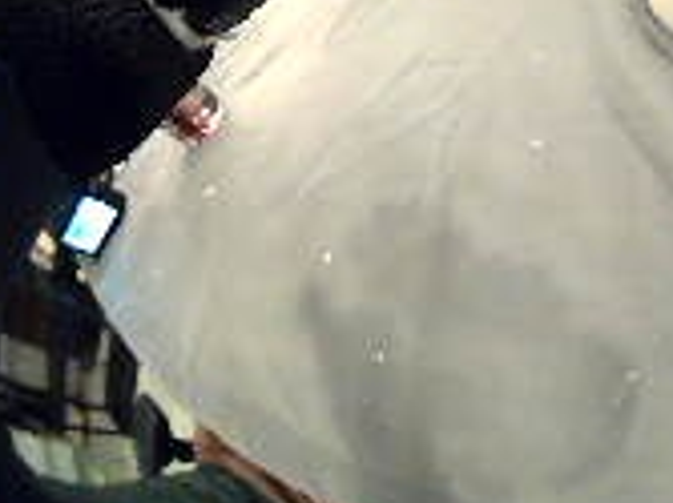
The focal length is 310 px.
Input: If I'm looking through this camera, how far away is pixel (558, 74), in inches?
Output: Approximately 8 in.
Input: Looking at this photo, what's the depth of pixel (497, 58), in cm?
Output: Maybe 25 cm.
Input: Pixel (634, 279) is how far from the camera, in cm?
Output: Pixel (634, 279) sits about 16 cm away.
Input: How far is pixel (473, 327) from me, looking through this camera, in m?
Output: The depth is 0.21 m.
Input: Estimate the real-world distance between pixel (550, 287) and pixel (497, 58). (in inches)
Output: The distance is about 9 in.
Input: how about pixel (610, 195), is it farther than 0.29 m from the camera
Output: no
